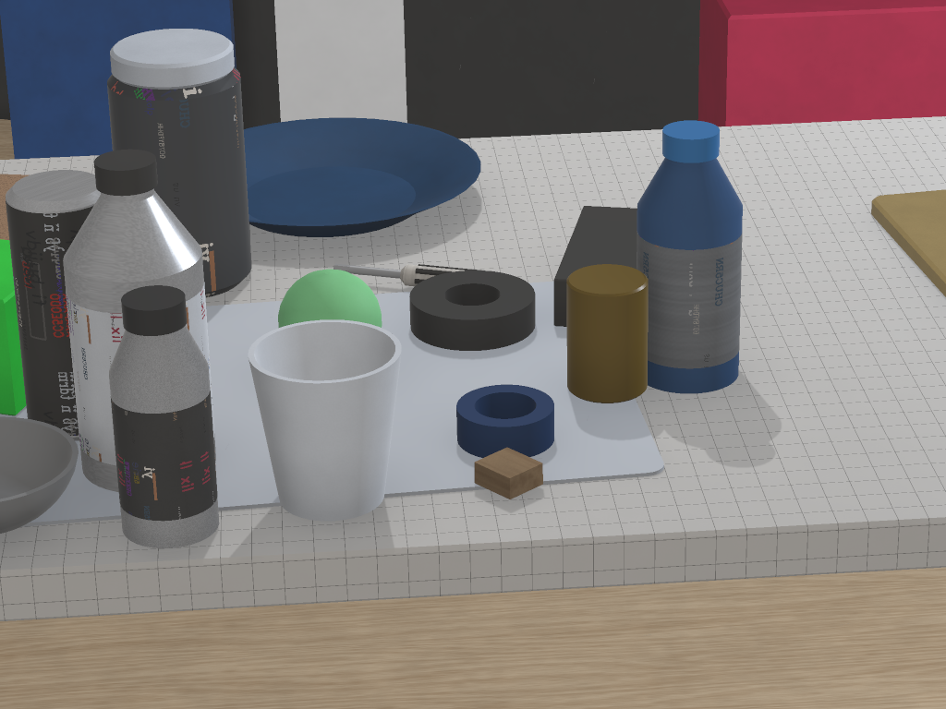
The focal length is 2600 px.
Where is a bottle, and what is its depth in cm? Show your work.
Location: (163, 424)
Endpoints: (152, 285), (172, 547)
Size in pixels = sqrt((172 - 152)^2 + (547 - 285)^2) = 263 px
True size ≈ 12.7 cm
Depth = focal length * true size / size in pixels = 2600 * 12.7 / 263 = 125.6 cm
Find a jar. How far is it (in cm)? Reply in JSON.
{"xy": [188, 138], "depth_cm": 148.2}
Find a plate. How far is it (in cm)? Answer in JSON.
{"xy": [350, 174], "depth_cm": 170.2}
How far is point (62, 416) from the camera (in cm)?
134.7
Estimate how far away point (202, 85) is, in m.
1.479
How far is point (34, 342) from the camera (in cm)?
133.4
